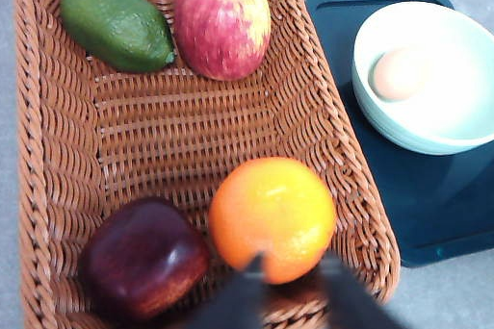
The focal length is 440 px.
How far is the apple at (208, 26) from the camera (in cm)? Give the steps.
Real size ≈ 6.7 cm
Edge pixels: (174, 26), (270, 26)
Apparent size = 270 - 174 = 96 px
Depth = focal length * real size / apparent size = 440 * 6.7 / 96 = 30.7 cm
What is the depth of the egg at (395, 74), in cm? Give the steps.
Real size ≈ 5.1 cm
Edge pixels: (373, 74), (429, 74)
Apparent size = 429 - 373 = 56 px
Depth = focal length * real size / apparent size = 440 * 5.1 / 56 = 40.1 cm
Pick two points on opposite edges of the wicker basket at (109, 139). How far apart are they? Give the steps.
Real size ≈ 19.8 cm
Edge pixels: (21, 182), (334, 87)
Apparent size = sqrt((334 - 21)^2 + (182 - 87)^2) = 327 px
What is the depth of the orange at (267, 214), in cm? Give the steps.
Real size ≈ 7.3 cm
Edge pixels: (216, 193), (330, 241)
Apparent size = sqrt((330 - 216)^2 + (241 - 193)^2) = 124 px
Depth = focal length * real size / apparent size = 440 * 7.3 / 124 = 25.9 cm
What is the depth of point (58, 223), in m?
0.238
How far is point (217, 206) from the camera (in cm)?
25.6
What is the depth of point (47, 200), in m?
0.235
